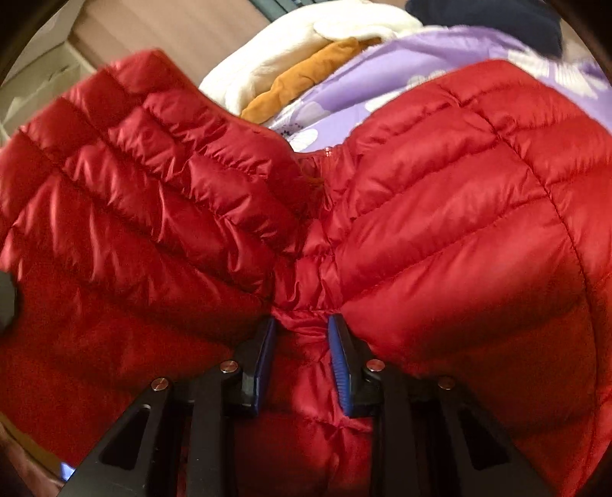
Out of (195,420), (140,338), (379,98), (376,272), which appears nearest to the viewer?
(195,420)

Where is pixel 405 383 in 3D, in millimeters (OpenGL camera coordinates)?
(33, -41, -66)

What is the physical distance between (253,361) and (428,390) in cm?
6.5

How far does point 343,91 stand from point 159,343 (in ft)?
1.433

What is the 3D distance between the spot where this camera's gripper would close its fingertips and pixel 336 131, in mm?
309

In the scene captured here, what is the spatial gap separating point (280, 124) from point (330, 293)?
0.421 m

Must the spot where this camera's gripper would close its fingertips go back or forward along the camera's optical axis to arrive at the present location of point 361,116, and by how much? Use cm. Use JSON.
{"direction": "forward", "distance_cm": 17.7}

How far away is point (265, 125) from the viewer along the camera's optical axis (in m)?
0.437

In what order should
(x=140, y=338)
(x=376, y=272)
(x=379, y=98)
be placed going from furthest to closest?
(x=379, y=98)
(x=376, y=272)
(x=140, y=338)

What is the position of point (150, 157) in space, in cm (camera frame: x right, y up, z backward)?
(-7.6, 5.1, -8.9)

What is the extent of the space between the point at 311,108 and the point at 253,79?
15.2 centimetres

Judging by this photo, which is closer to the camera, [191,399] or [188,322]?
[191,399]

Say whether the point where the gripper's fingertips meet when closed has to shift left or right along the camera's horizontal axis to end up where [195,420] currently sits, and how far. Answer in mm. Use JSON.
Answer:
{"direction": "left", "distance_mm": 32}

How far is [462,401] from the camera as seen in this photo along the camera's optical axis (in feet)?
0.177

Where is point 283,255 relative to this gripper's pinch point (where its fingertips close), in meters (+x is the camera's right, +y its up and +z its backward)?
(-0.014, 0.040, -0.009)

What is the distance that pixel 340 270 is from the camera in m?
0.119

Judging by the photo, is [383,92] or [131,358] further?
[383,92]

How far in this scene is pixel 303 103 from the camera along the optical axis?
36.9 cm

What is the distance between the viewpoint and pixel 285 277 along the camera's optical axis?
13.0 cm

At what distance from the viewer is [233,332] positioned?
0.356 feet

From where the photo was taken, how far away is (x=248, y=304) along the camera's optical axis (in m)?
0.114

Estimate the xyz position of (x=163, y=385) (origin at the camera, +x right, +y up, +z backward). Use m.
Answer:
(-0.049, -0.043, -0.062)

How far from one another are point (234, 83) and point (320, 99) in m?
0.209

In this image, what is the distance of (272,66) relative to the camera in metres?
0.358

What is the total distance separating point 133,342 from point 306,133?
421mm

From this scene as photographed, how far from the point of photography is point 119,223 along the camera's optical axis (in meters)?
0.078

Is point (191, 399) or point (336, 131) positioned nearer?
point (191, 399)
